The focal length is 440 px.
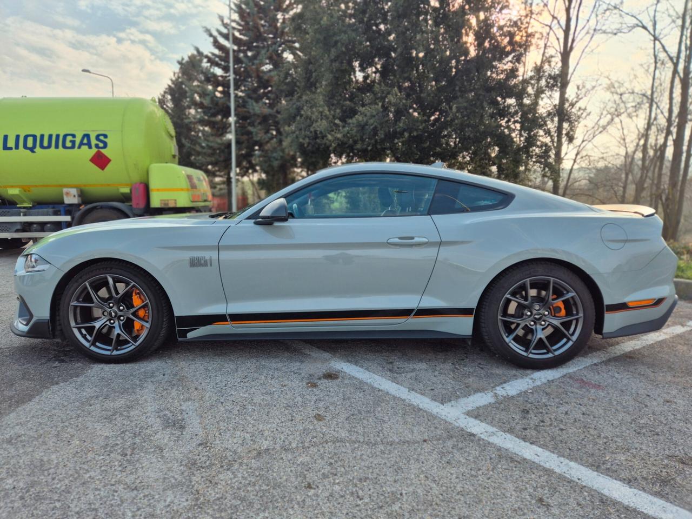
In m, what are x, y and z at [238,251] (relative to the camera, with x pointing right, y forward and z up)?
(-0.75, 3.04, 0.06)

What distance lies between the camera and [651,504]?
1773 mm

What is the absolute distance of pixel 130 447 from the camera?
84.2 inches

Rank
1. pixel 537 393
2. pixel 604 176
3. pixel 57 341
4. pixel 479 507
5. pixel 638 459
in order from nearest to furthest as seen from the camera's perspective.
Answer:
pixel 479 507 < pixel 638 459 < pixel 537 393 < pixel 57 341 < pixel 604 176

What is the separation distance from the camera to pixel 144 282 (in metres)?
3.10

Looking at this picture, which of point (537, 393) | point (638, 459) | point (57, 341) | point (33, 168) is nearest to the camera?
point (638, 459)

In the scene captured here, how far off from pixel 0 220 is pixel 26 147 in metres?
1.57

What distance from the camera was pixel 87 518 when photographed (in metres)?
1.68

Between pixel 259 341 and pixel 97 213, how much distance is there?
6.44m

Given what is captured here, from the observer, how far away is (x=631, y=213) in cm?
318

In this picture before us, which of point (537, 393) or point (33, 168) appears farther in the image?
point (33, 168)

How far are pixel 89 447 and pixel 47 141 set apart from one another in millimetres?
8044

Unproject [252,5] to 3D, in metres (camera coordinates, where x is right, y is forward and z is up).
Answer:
(-5.03, 23.59, 13.64)

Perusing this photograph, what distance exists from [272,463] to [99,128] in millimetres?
8331

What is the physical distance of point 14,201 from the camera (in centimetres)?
883

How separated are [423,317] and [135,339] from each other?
2078 mm

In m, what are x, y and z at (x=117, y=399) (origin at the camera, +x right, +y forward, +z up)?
(-1.37, 2.63, -0.84)

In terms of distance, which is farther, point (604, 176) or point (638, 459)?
point (604, 176)

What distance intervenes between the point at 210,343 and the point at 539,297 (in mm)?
2589

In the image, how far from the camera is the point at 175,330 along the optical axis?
3.20 metres

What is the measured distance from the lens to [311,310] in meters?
3.06

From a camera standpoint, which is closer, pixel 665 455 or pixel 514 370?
pixel 665 455

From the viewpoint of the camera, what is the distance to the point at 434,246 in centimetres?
303
